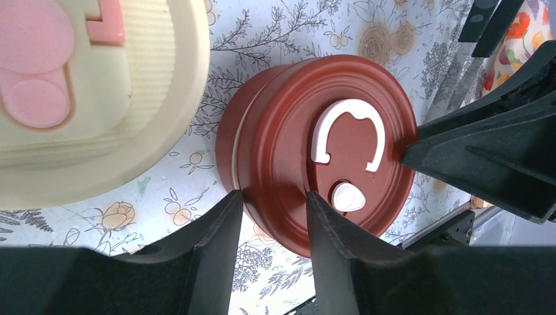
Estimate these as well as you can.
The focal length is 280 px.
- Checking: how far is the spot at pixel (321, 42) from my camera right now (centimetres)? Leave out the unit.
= 21.6
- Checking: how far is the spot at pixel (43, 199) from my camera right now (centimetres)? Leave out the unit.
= 9.4
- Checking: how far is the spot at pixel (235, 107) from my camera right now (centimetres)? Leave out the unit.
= 17.2
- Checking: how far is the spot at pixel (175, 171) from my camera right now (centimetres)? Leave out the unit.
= 18.2
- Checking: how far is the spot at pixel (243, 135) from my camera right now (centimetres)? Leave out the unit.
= 14.2
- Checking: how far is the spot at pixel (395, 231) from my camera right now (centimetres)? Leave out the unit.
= 34.4
